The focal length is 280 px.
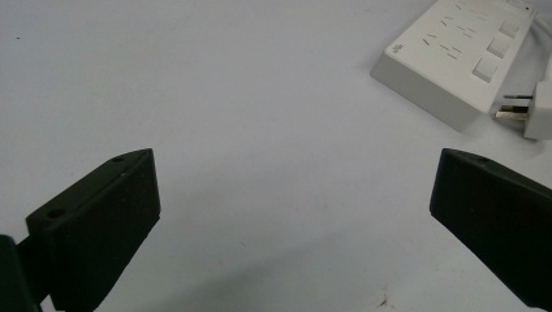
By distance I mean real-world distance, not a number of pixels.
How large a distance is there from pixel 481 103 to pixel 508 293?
12.1cm

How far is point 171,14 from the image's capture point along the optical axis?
22.8cm

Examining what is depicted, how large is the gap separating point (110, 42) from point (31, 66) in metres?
0.049

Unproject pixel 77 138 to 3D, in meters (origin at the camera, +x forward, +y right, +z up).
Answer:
(0.155, -0.109, 0.009)

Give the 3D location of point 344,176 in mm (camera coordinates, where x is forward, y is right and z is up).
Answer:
(172, 42, -13)

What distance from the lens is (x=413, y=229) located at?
16.0 centimetres

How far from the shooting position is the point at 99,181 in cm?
6.8

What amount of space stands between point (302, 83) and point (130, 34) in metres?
0.132

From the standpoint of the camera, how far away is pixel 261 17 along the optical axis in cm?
24.8

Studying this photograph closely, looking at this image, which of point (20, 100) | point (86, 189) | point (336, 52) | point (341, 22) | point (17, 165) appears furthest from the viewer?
point (341, 22)

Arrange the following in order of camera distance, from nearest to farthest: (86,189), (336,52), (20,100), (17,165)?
1. (86,189)
2. (17,165)
3. (20,100)
4. (336,52)

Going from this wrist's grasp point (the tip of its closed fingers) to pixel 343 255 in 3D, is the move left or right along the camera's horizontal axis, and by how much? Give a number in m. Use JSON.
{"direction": "right", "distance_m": 0.024}

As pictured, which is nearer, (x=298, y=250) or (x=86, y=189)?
(x=86, y=189)

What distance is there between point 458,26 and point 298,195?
0.736 ft

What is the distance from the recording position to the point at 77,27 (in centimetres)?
20.2

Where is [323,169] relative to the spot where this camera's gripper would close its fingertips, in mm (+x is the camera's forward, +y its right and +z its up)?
(59, 19, -2)

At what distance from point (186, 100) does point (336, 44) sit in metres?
0.141

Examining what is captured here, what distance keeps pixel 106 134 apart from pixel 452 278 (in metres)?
0.205

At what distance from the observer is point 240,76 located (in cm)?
20.3

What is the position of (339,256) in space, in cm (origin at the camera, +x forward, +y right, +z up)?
(14.4, 3.3, -5.2)

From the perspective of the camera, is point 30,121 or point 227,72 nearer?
point 30,121

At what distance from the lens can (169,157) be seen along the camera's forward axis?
15.8 centimetres

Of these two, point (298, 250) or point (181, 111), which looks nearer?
point (298, 250)

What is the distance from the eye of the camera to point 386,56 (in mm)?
212

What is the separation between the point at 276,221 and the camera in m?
0.149

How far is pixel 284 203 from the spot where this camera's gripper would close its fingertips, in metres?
0.047

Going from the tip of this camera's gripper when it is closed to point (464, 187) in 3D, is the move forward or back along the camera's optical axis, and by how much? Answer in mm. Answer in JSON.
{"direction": "back", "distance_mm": 31}
